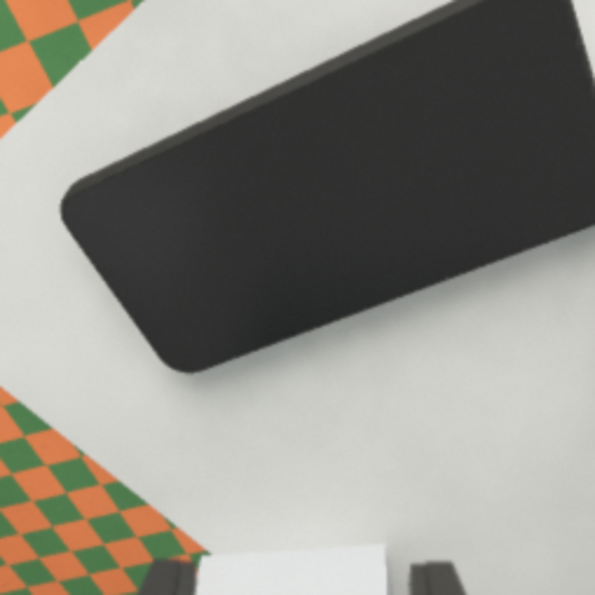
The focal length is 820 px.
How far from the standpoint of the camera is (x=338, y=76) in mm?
217

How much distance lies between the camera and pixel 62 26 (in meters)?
0.224

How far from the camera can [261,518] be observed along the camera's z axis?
320 mm

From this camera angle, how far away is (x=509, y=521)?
12.27 inches

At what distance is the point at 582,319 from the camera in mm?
261

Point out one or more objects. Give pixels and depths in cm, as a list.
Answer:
- phone [359,179]: 23.2 cm

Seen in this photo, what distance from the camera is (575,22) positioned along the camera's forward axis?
20.7 cm

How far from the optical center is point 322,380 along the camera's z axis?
0.281 metres

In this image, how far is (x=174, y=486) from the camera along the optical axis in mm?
313
